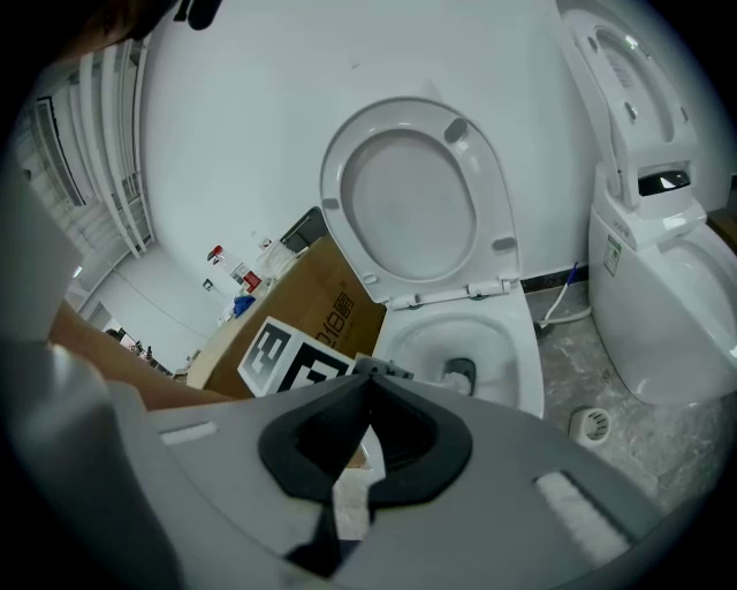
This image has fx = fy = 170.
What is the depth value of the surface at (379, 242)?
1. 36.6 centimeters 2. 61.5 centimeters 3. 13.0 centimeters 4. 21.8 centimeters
1. 36.6 centimeters
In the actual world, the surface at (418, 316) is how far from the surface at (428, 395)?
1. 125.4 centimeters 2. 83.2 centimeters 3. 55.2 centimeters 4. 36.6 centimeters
4. 36.6 centimeters
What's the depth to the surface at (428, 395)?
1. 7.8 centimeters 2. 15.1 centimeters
1. 7.8 centimeters
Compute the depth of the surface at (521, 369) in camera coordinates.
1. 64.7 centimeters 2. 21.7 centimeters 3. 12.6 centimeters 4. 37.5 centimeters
2. 21.7 centimeters
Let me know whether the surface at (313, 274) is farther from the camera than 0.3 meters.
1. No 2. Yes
2. Yes
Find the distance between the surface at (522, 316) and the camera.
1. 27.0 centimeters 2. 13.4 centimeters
1. 27.0 centimeters
